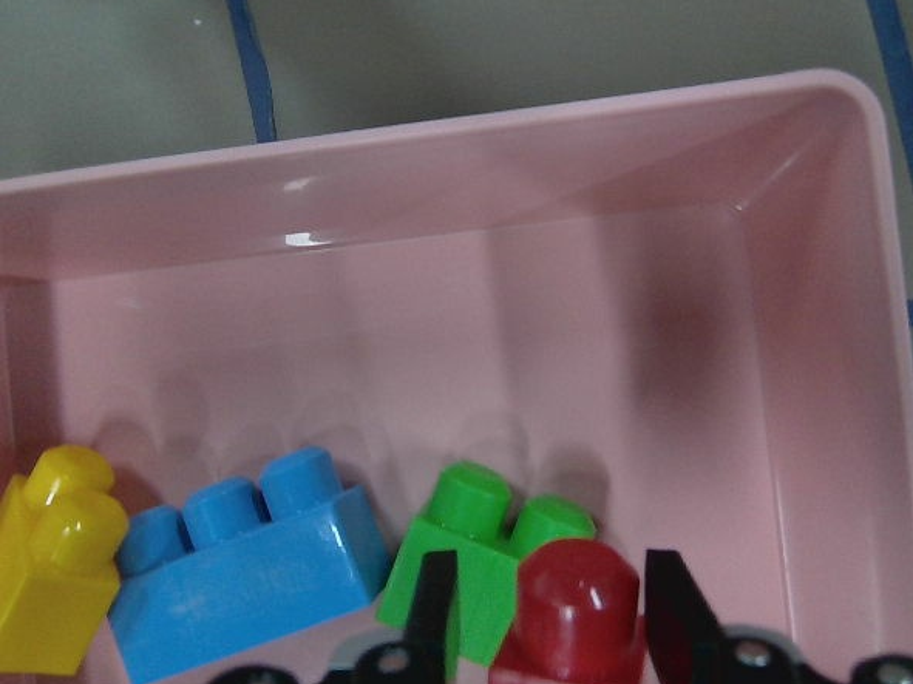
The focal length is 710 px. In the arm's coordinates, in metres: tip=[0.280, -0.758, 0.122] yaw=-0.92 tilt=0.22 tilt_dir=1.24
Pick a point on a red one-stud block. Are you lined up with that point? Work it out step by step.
Red one-stud block: pixel (575, 618)
Where the gripper would land: (552, 597)
Offset right in the picture ≈ 0.006 m
Offset up in the picture ≈ -0.001 m
Picture right, in the arm's axes = (cos(yaw), sin(yaw)) = (cos(-0.92), sin(-0.92)) = (0.606, -0.796)
Picture up, in the arm's axes = (-sin(yaw), cos(yaw)) = (0.796, 0.606)
Move = offset right · picture right + offset up · picture up = 0.006 · (0.606, -0.796) + (-0.001) · (0.796, 0.606) = (0.003, -0.005) m
Target = tip + move = (0.280, -0.758) + (0.003, -0.005) = (0.283, -0.763) m
Distance to move = √(0.003² + (-0.005)²) = 0.006 m
Lined up (within 0.02 m)? 0.006 < 0.02, so yes
